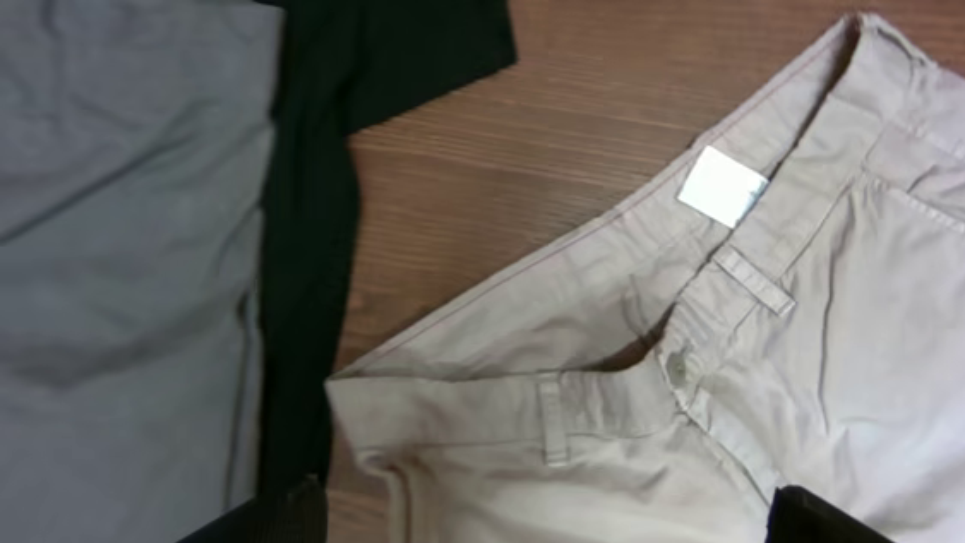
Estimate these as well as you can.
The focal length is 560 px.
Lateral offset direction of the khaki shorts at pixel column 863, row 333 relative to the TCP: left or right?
right
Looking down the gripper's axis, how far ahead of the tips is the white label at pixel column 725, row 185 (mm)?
274 mm
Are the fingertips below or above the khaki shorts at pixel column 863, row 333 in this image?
below
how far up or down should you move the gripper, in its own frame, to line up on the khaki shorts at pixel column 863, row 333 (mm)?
94 mm down
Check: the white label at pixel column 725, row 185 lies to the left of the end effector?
no
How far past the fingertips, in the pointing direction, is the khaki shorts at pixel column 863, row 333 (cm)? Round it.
24 cm
